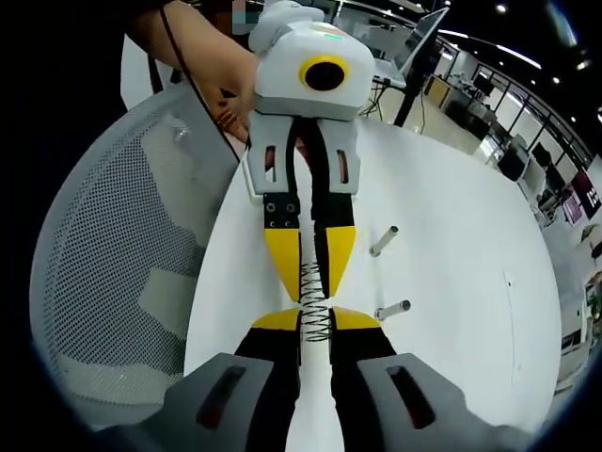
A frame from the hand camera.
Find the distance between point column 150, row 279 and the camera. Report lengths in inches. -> 6.4 inches.
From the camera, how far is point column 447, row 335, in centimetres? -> 19.7 centimetres.
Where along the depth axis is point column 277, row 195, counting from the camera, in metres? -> 0.119 metres.
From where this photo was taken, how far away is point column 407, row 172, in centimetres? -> 38.4 centimetres.
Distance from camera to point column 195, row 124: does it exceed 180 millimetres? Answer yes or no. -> Yes.
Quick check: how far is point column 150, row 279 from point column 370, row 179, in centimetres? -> 36.8 centimetres.
